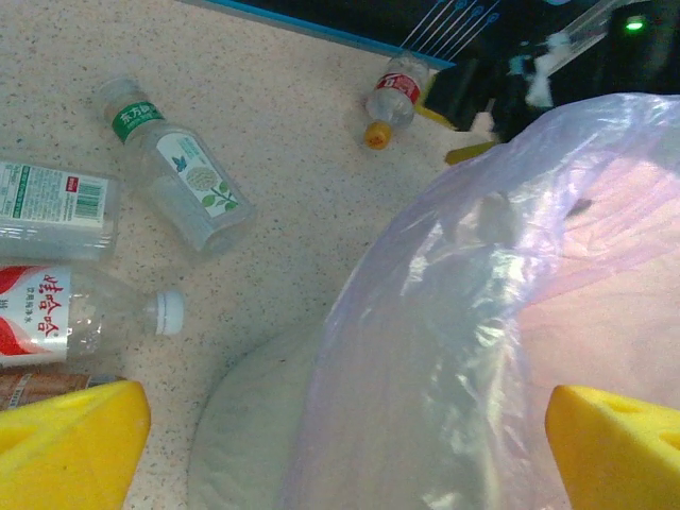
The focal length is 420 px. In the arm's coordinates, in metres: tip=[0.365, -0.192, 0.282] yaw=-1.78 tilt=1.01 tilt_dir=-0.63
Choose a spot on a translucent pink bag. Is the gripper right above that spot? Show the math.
Translucent pink bag: at (478, 319)
Spot straight below the gripper: (148, 423)
Offset right in the picture ~ 0.016 m
Offset up in the picture ~ 0.016 m
Picture right, in the arm's axes = (cos(yaw), sin(yaw)) = (cos(-1.78), sin(-1.78)) = (-0.208, -0.978)
Picture up, in the arm's axes = (-sin(yaw), cos(yaw)) = (0.978, -0.208)
Move = offset right * picture right + offset up * picture up = 0.016 * (-0.208, -0.978) + 0.016 * (0.978, -0.208) = (0.012, -0.019) m
Goal = tip + move = (0.365, -0.192) + (0.012, -0.019) = (0.377, -0.211) m
Length of the move = sqrt(0.012**2 + (-0.019)**2) = 0.022 m
Lined up (within 0.02 m)? 0.022 >= 0.02, so no
